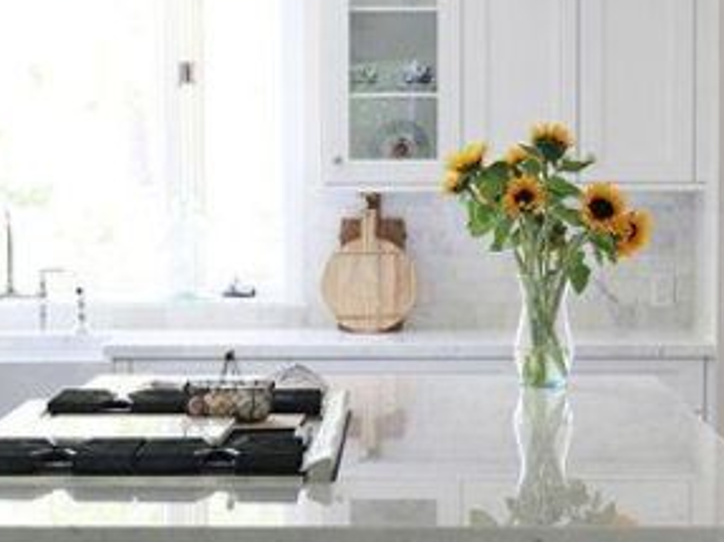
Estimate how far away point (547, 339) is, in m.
5.152
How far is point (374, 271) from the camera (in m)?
7.730
